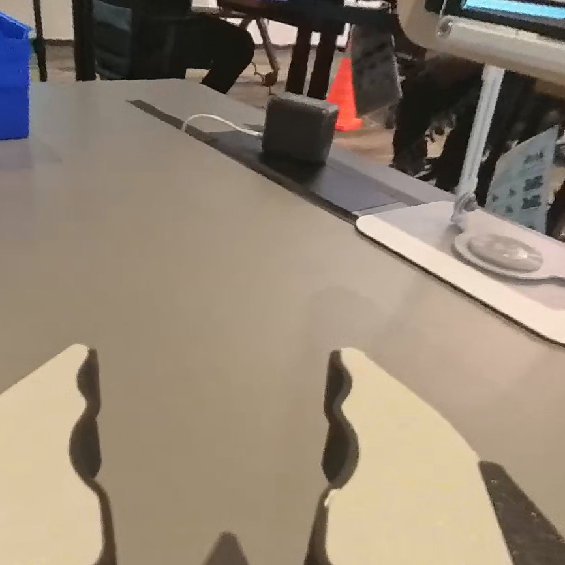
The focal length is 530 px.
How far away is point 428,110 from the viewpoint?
2786 mm

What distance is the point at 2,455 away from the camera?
8.0cm

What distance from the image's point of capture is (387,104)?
2912 mm

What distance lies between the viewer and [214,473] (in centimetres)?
23.1

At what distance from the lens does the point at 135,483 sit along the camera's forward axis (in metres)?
0.216

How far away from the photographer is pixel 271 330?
13.59 inches

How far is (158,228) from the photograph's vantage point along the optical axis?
0.447 m

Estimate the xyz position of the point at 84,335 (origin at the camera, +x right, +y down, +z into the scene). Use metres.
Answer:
(-0.120, 0.034, 0.304)

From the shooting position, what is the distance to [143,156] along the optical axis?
23.33 inches

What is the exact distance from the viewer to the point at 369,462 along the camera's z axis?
8.8cm
